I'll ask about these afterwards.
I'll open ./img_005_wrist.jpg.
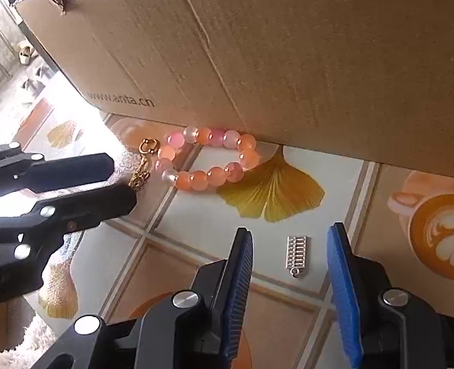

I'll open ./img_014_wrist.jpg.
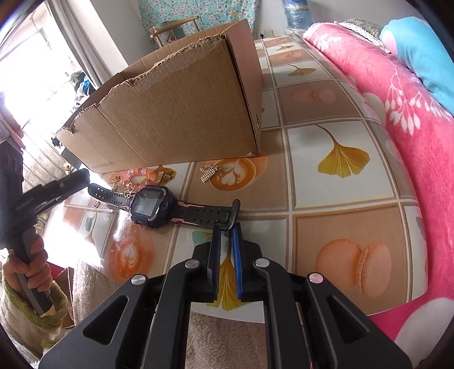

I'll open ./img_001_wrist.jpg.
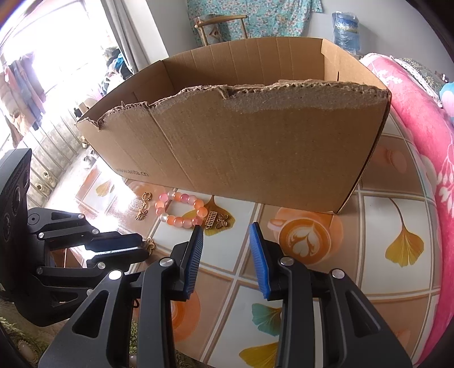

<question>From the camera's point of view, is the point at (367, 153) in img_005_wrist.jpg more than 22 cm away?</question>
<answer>no</answer>
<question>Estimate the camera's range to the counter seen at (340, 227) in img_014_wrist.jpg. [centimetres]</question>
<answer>~10.2 cm</answer>
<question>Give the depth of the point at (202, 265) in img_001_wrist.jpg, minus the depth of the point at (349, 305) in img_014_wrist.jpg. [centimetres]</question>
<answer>9.2 cm</answer>
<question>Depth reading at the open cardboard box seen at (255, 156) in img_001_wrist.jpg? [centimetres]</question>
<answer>~10.9 cm</answer>
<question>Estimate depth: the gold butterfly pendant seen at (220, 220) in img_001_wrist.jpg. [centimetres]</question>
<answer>~15.7 cm</answer>
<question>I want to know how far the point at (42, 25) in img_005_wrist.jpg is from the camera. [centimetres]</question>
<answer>~17.2 cm</answer>
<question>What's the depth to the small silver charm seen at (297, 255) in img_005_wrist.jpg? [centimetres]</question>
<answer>~13.7 cm</answer>
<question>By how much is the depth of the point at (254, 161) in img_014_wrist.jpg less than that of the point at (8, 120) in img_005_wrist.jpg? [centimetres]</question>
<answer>136.4 cm</answer>
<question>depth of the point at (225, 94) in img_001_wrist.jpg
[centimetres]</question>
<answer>~7.6 cm</answer>
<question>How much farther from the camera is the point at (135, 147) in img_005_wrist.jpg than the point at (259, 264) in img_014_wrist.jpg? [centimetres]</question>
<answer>13.8 cm</answer>
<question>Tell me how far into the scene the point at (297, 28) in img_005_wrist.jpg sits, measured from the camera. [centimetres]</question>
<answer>~9.7 cm</answer>
